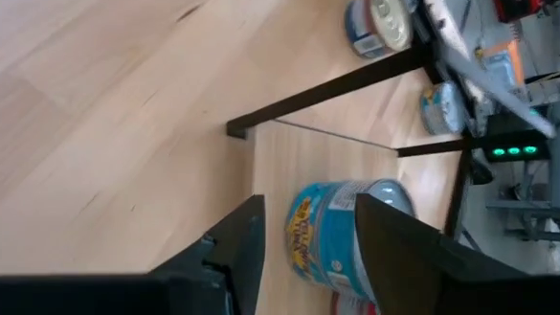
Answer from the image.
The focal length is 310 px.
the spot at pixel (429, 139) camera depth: 19.9 inches
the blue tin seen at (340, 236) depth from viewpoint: 7.8 inches
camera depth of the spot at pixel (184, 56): 9.8 inches
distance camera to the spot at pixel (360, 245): 4.0 inches
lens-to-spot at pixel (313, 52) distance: 13.7 inches
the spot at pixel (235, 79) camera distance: 10.9 inches
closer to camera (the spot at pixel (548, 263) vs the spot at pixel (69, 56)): the spot at pixel (69, 56)
